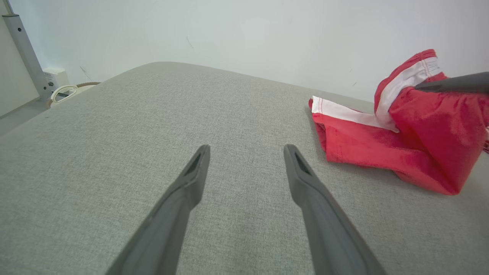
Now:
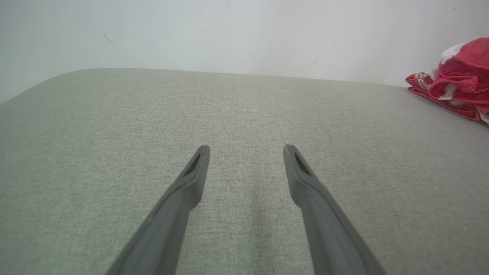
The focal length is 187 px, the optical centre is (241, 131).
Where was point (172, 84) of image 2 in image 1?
[223, 84]
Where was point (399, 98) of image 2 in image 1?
hidden
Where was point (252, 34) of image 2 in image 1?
[289, 55]
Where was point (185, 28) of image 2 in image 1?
[235, 42]
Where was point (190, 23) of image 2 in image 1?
[240, 39]
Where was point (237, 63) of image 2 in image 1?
[271, 77]
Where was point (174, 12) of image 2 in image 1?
[229, 29]
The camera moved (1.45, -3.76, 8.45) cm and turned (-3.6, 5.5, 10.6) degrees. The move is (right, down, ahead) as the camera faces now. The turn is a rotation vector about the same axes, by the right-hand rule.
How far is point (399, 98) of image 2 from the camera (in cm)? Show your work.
Match in image 1: hidden, so can't triangulate
Depth by eye ≈ 32.8 cm
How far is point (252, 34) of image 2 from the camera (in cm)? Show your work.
Match in image 1: (289, 55)
Lens distortion: small
Corrected for the turn = (289, 55) rotated by (3.6, -5.5, -10.6) degrees = (256, 36)
Shift in x = 256 - 252 = 4 px, too small to triangulate
Depth by eye ≈ 47.6 cm
